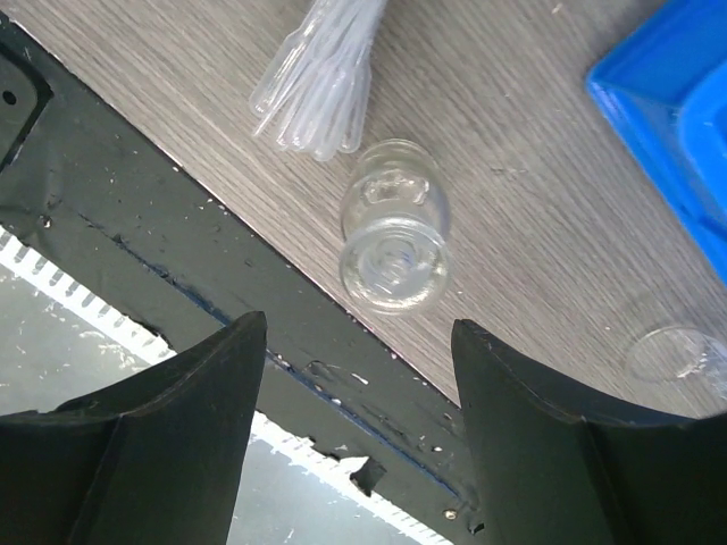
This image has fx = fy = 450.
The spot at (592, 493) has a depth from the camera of 59 millimeters.
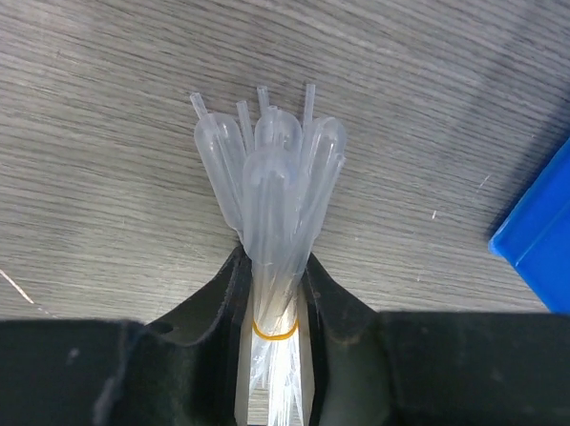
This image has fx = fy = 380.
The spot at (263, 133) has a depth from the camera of 118 millimeters.
